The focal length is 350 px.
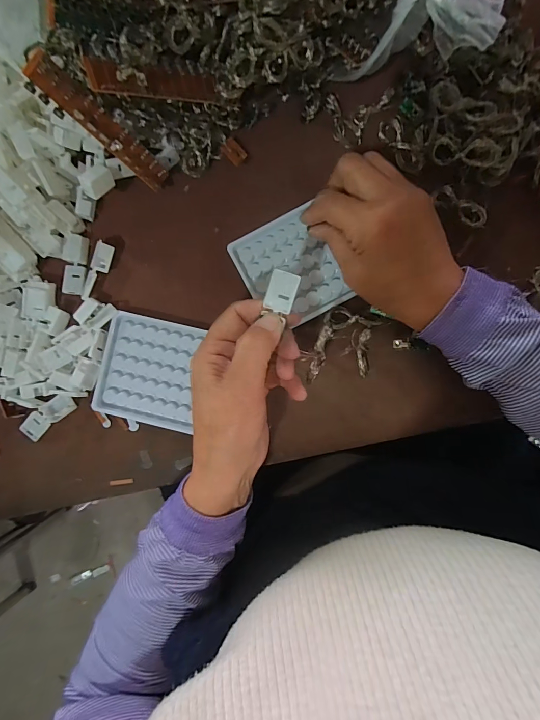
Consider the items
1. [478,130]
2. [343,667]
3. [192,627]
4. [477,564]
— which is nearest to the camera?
[343,667]

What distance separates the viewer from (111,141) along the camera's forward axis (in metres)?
0.286

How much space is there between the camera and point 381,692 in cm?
17.7

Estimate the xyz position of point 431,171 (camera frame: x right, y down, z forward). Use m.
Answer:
(0.143, -0.167, 0.311)

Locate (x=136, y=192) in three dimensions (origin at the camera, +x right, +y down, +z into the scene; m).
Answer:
(-0.127, -0.160, 0.335)

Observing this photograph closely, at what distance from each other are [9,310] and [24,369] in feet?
0.178

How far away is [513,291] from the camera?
0.838 feet

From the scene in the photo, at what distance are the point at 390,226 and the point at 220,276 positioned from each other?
0.507 feet

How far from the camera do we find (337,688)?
0.182 m

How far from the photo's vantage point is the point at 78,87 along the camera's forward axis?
267mm

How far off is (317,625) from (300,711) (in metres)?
0.040

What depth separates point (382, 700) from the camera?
0.174 metres

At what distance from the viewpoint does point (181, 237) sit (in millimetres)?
331

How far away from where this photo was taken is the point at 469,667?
0.176m

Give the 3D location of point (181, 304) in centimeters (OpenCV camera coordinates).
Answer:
(-8.3, -5.1, 32.5)

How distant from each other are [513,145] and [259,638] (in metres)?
0.411

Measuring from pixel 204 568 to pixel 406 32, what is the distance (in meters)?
0.434

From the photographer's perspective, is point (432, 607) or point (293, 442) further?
point (293, 442)

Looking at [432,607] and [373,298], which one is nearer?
[432,607]

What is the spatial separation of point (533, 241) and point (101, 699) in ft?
1.685

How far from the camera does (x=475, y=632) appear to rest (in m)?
0.187

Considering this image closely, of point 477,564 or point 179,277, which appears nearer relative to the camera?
point 477,564

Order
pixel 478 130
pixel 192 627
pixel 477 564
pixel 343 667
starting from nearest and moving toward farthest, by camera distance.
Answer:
pixel 343 667 → pixel 477 564 → pixel 192 627 → pixel 478 130
